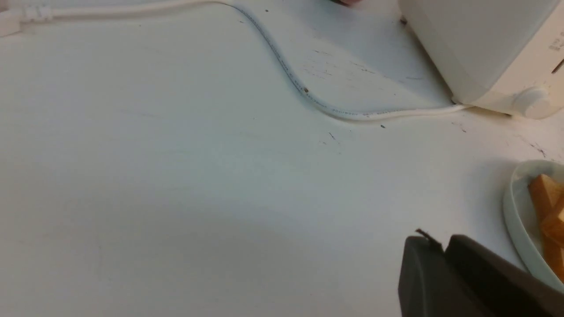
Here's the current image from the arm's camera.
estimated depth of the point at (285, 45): 38.1 centimeters
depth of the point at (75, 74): 25.7 centimeters
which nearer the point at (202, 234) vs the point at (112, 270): The point at (112, 270)
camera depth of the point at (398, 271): 24.9 centimeters
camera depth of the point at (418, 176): 32.0 centimeters
